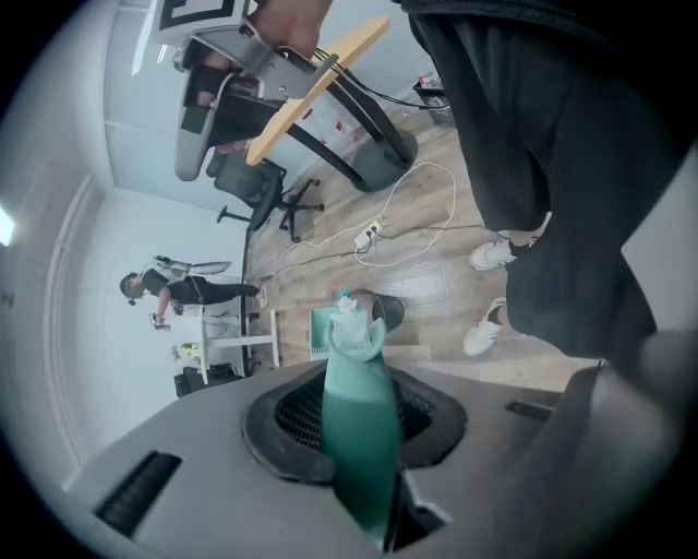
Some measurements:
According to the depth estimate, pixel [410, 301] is 0.84 m from the camera.
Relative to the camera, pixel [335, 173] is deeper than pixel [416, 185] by 0.45 m.
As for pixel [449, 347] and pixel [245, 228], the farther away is pixel [245, 228].
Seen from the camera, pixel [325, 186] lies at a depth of 1.38 m.
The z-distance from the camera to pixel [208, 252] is 2.06 m.
